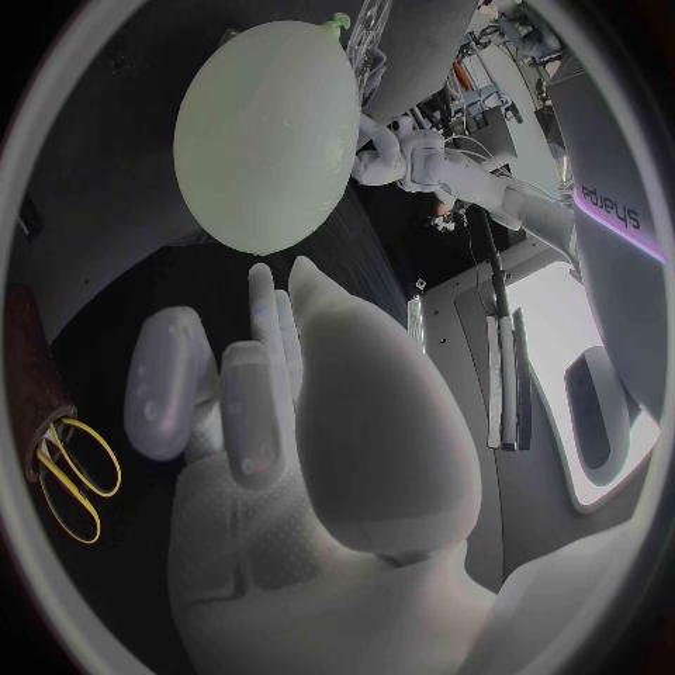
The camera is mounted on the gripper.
Relative to the camera, the surface at (411, 290) is deeper than the surface at (321, 259) by 1.74 m.
From where the picture was taken, the surface at (498, 294) is about 0.52 m away.
From the lens, the surface at (387, 220) is about 2.55 m away.
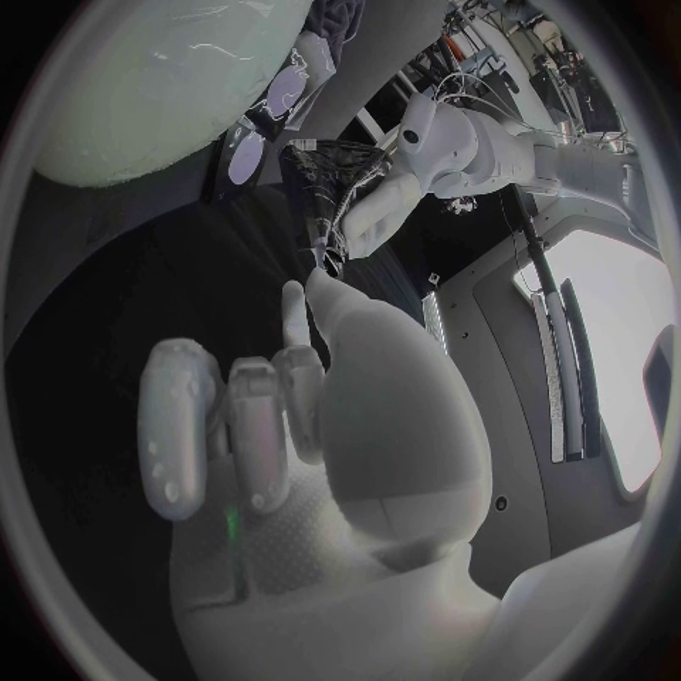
From where the picture was taken, the surface at (501, 355) is about 1.31 m away.
From the lens, the surface at (256, 264) is about 0.69 m away.
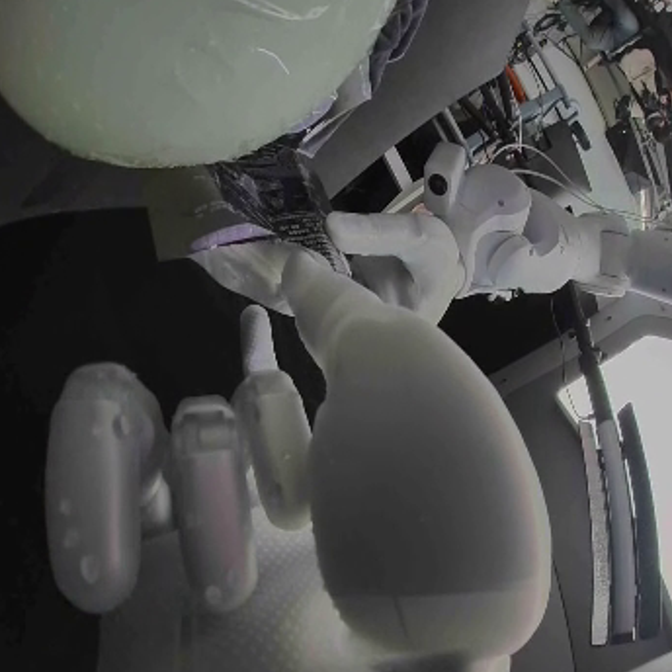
From where the picture was taken, the surface at (547, 379) is about 1.97 m away.
From the lens, the surface at (481, 311) is about 2.52 m away.
